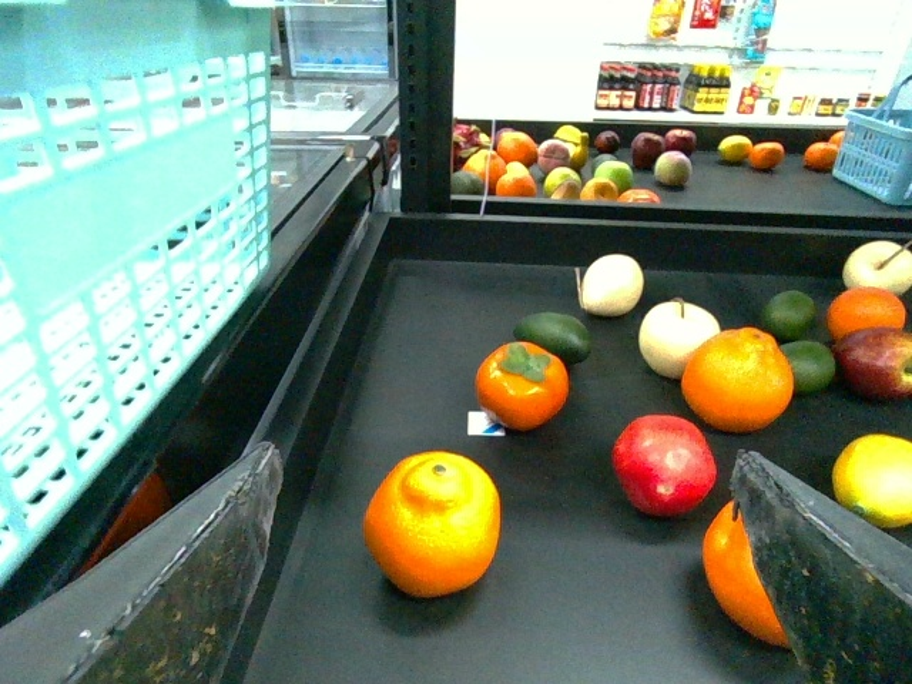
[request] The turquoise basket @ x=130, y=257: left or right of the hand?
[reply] left
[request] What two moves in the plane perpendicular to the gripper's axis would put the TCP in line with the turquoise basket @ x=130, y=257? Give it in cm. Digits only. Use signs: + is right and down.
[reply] -16.0, 2.6
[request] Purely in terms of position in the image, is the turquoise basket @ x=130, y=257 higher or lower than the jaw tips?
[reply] higher
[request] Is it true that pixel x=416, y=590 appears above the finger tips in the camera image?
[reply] no
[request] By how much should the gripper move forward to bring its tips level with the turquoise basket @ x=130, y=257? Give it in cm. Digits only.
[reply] 17.3
